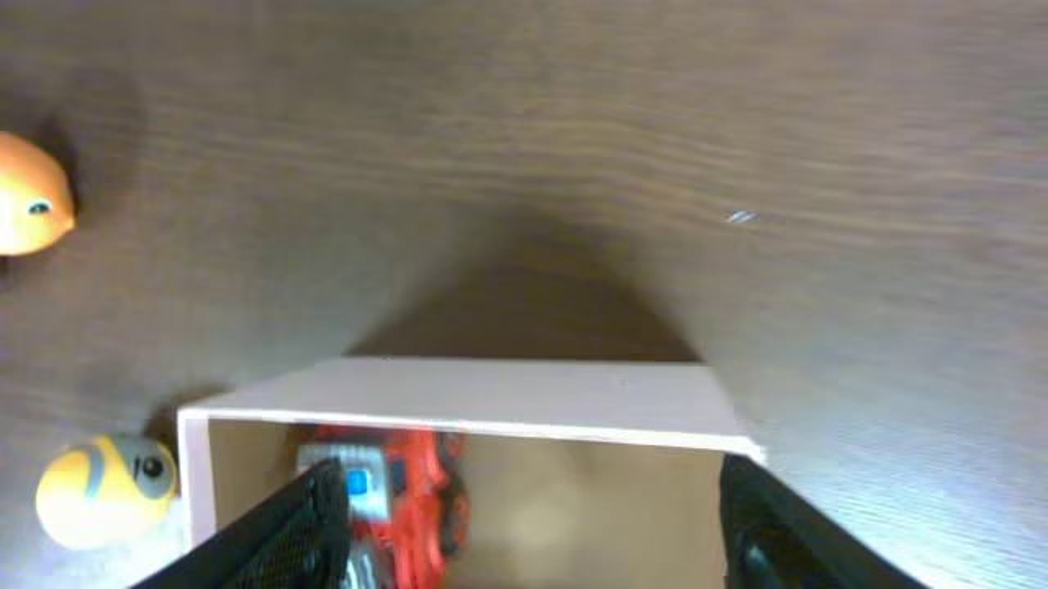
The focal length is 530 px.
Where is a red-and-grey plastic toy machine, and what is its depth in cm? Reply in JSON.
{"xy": [410, 499], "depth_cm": 22.2}
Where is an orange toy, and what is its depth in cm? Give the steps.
Location: (38, 220)
Opposite edges: (37, 148), (37, 251)
Span in the image = 251 − 148 = 103 px
True span ≈ 5.6 cm
Depth = focal length × true span ÷ span in the image = 530 × 5.6 ÷ 103 = 28.8 cm
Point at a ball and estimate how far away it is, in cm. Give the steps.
Location: (110, 480)
Opposite edges: (94, 439), (119, 542)
Span in the image = √((119 − 94)² + (542 − 439)²) = 106 px
True span ≈ 5.6 cm
Depth = focal length × true span ÷ span in the image = 530 × 5.6 ÷ 106 = 28.0 cm
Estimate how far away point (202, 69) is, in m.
0.290
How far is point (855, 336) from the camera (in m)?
0.229
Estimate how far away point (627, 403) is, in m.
0.181
